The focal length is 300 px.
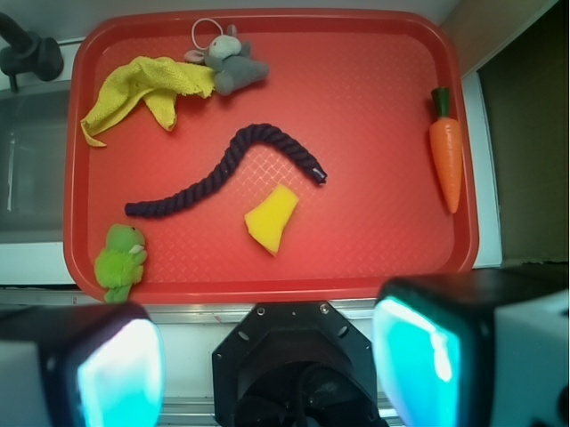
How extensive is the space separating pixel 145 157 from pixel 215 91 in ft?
0.33

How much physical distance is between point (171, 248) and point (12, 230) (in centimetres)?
19.0

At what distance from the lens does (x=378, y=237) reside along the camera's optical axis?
299 mm

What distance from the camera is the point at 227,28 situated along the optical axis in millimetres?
312

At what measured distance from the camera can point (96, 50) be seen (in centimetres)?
30.7

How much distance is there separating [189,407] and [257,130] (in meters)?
0.29

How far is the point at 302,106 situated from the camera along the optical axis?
1.019 feet

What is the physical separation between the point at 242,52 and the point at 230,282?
0.23 metres

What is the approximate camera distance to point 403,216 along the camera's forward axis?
301 mm

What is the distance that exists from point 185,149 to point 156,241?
0.325ft

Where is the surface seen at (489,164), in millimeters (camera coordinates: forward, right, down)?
(323, 252, -62)

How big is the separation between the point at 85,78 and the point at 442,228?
41.2cm

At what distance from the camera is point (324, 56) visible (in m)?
0.32

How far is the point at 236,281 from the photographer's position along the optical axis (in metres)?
0.29

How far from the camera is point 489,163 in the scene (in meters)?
0.32

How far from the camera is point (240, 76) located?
11.48 inches

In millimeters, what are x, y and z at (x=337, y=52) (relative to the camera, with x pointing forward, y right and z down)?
(319, 74, -183)

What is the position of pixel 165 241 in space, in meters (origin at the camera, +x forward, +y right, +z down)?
(0.293, -0.106, 0.024)
